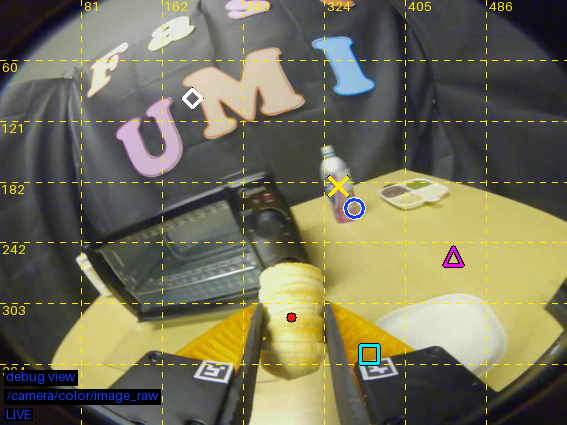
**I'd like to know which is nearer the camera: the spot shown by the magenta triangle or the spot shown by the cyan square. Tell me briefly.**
The spot shown by the cyan square, I think.

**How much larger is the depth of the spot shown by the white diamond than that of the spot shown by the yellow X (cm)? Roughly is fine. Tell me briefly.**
Something like 15 cm.

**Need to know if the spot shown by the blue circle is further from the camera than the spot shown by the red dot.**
yes

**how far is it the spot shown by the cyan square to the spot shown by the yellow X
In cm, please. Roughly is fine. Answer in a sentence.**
My estimate is 44 cm.

